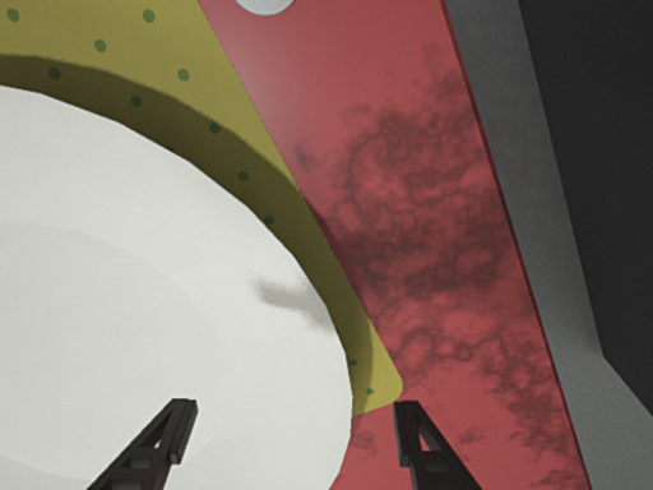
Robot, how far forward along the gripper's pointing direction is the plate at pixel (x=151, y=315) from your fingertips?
57 millimetres.
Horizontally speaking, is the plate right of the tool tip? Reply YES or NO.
NO.
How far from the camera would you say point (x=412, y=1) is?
129 millimetres.
